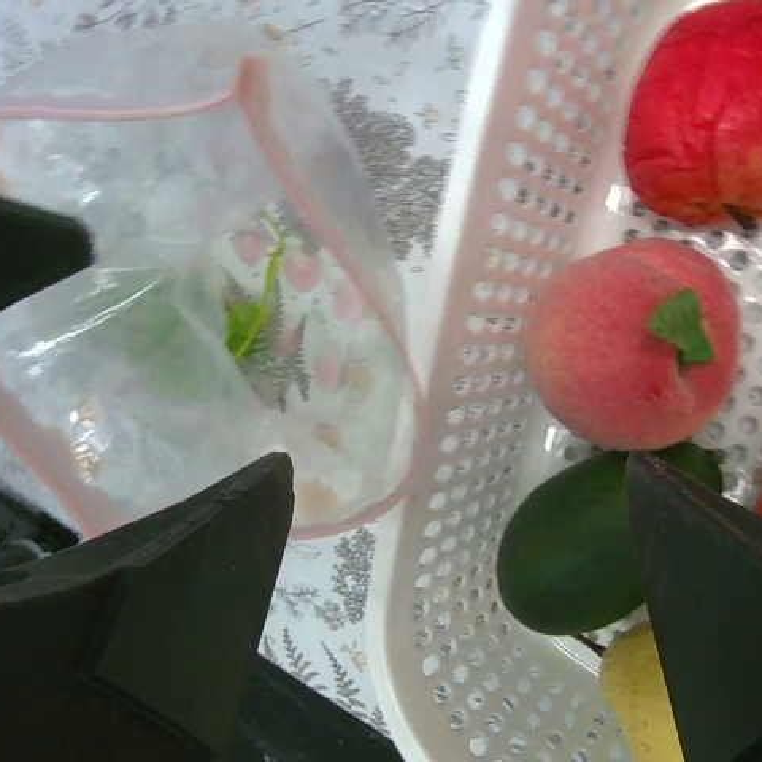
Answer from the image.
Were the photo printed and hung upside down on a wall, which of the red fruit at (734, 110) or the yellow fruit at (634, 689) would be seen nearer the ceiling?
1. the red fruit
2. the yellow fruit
2
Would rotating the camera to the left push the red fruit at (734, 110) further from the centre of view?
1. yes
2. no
1
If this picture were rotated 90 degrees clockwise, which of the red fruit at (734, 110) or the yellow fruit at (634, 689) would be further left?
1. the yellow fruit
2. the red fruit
1
